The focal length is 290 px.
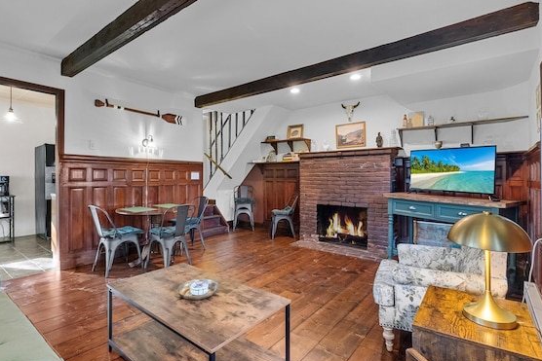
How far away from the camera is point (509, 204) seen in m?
3.11

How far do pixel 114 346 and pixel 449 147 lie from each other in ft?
14.9

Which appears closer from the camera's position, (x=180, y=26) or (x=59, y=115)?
(x=180, y=26)

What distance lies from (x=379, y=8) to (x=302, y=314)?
2.68 m

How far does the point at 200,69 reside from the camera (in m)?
3.82

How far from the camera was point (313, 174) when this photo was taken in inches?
204

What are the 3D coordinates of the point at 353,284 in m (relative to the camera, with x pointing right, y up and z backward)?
(0.90, -1.14, -3.21)

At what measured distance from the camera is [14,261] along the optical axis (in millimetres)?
3912

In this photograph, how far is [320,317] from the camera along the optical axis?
97.1 inches

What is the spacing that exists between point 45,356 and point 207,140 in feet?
20.5

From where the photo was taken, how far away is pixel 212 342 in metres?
1.33

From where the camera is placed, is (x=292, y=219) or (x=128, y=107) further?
(x=292, y=219)

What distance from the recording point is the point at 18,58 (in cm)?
322

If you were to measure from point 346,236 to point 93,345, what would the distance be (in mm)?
3996

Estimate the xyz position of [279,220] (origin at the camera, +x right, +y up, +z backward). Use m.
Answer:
(0.16, -0.76, -5.58)

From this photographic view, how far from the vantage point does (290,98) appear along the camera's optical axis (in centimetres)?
511

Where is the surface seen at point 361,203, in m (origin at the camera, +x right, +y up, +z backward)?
(1.42, -0.37, -4.61)

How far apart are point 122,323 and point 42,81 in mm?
3029

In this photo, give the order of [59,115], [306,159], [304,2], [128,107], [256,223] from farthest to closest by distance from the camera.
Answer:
[256,223], [306,159], [128,107], [59,115], [304,2]

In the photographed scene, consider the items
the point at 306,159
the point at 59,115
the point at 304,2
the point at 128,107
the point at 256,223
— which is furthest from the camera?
the point at 256,223

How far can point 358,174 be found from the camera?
464 centimetres

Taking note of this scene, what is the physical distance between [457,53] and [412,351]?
3091 millimetres

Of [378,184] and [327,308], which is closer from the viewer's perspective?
[327,308]
